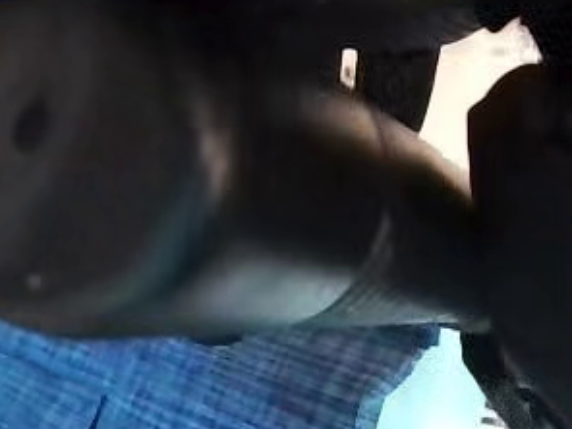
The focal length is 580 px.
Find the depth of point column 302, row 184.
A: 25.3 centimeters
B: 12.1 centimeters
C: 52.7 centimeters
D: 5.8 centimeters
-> D
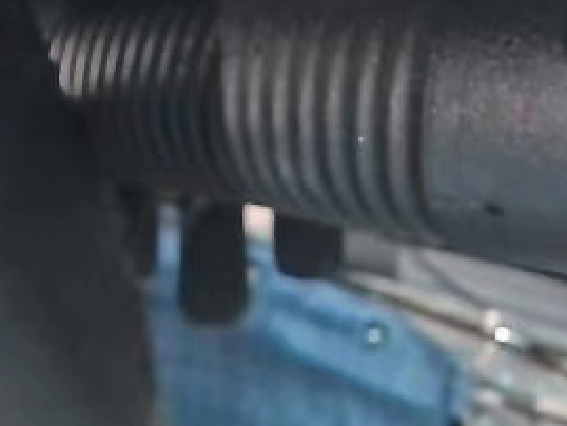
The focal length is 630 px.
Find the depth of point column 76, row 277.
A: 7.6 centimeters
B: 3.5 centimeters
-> A
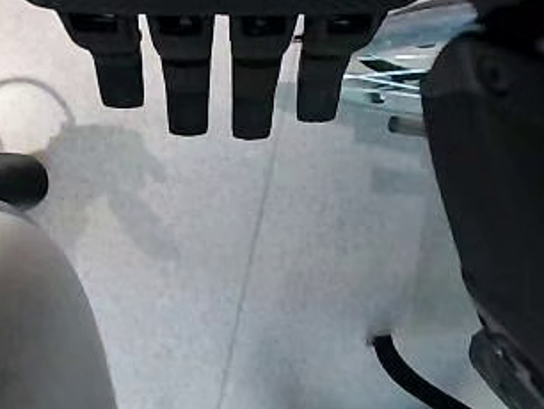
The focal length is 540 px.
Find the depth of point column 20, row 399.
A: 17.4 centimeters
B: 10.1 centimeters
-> B
